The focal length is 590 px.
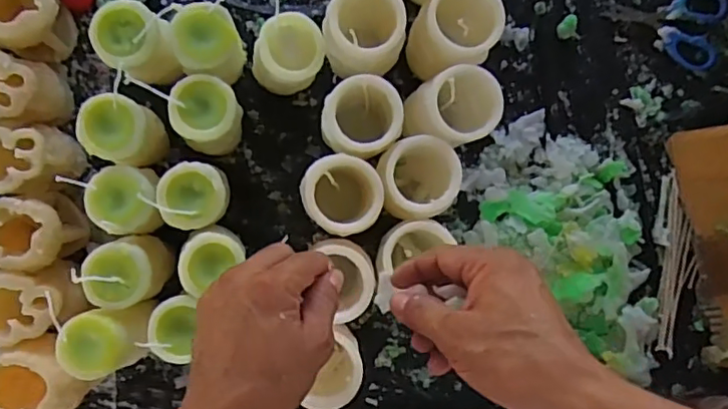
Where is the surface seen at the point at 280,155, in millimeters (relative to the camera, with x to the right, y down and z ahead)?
(-81, -47, 567)

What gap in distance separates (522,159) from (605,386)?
29.0cm

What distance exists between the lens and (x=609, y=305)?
0.56m

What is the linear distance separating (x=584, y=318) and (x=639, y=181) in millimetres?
143

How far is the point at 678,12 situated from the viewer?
58.5 centimetres

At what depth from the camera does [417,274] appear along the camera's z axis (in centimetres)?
40.3

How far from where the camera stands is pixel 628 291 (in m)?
0.56

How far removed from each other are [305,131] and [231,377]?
0.940ft

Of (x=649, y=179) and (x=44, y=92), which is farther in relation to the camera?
(x=649, y=179)

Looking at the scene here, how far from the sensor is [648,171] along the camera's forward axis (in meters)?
0.58

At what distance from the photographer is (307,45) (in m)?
0.47

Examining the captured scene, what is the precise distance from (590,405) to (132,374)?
0.42 m

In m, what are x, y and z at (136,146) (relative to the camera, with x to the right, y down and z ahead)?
(-0.178, -0.045, 0.457)

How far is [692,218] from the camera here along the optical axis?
573 millimetres

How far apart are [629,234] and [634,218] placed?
0.055 feet

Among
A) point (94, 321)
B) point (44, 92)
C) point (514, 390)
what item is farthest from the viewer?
point (44, 92)

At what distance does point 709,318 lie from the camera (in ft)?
1.86

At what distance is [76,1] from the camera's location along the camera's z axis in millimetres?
552

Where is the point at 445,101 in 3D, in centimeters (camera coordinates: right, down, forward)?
(6.3, -8.0, 46.1)

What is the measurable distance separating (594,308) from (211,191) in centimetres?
36.4

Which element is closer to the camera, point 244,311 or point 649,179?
point 244,311

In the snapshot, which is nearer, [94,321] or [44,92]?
[94,321]

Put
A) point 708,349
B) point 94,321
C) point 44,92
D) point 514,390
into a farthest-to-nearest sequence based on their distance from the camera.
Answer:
point 708,349 → point 44,92 → point 94,321 → point 514,390
